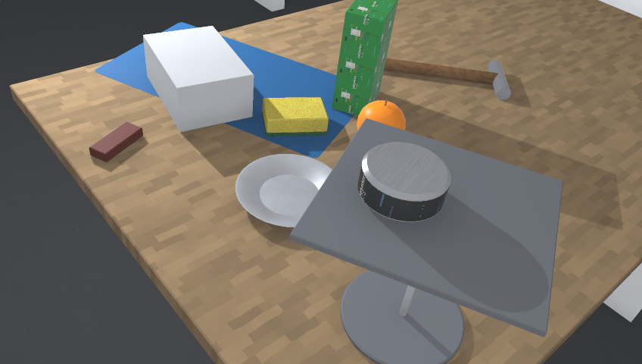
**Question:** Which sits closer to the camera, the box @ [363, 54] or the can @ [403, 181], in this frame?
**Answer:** Pretty sure it's the can.

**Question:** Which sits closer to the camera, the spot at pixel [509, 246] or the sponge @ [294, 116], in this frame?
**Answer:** Pretty sure it's the spot at pixel [509, 246].

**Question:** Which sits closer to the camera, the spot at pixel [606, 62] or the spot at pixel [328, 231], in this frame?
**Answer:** Pretty sure it's the spot at pixel [328, 231].

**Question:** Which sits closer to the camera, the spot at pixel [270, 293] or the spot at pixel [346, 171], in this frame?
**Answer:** Pretty sure it's the spot at pixel [346, 171].

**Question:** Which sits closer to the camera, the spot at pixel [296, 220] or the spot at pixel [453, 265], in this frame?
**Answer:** Pretty sure it's the spot at pixel [453, 265].

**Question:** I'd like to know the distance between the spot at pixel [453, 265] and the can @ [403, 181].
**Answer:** Around 8.6 cm, point to point.

